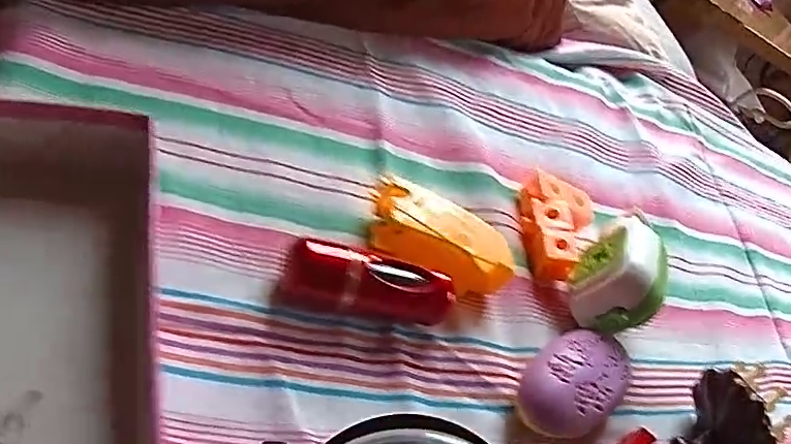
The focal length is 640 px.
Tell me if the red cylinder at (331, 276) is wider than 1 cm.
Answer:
Yes
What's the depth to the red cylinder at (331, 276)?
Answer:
24 cm
